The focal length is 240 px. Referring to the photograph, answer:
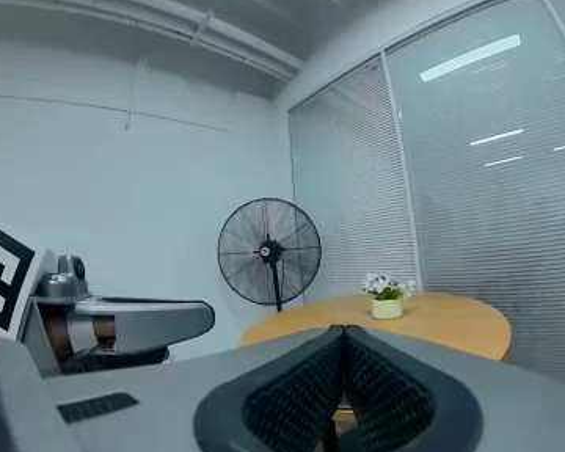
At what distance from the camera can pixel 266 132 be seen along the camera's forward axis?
232.2cm

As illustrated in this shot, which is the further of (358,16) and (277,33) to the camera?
(277,33)

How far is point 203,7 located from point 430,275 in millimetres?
3009

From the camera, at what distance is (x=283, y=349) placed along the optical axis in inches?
3.62

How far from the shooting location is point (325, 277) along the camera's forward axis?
183.8cm

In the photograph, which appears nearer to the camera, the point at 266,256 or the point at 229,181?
the point at 266,256

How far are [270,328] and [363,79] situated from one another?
173.2 cm

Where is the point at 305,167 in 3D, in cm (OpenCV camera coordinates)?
(18.8, -51.3, 203.0)

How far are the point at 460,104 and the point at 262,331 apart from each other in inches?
59.51

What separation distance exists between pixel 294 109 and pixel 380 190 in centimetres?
129.2

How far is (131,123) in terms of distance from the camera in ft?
5.543

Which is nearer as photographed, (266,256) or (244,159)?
(266,256)

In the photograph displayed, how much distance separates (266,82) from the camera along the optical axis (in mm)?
2411

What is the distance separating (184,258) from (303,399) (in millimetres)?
1899

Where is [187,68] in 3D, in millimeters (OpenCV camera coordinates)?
(-946, -1418, 1956)

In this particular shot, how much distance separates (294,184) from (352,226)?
767mm

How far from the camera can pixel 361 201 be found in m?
1.546

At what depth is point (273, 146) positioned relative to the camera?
92.22 inches

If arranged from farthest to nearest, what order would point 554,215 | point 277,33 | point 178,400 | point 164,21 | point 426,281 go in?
point 277,33 → point 164,21 → point 426,281 → point 554,215 → point 178,400

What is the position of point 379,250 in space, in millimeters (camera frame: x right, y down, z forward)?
(614, 165, 1437)

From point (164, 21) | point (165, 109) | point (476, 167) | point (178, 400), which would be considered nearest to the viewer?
point (178, 400)

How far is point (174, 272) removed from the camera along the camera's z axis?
1.765 meters

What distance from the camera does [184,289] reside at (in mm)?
1781
